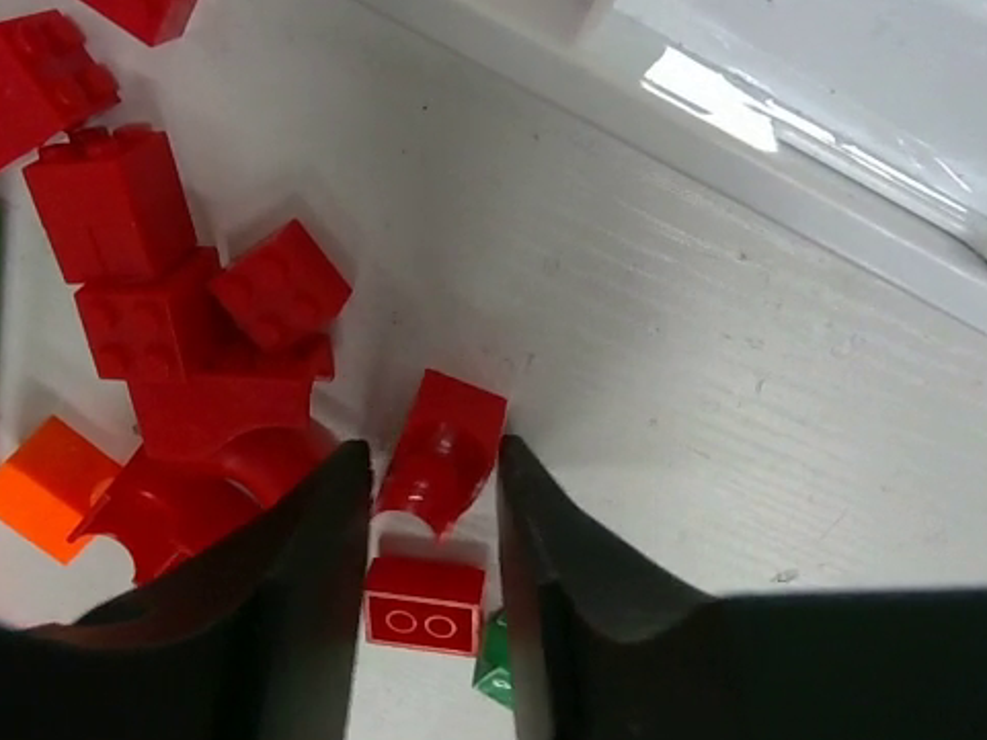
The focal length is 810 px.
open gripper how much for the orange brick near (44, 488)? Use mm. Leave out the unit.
17

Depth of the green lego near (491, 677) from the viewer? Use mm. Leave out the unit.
164

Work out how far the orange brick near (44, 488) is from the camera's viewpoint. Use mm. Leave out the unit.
156

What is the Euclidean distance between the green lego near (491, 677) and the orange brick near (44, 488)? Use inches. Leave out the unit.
3.8

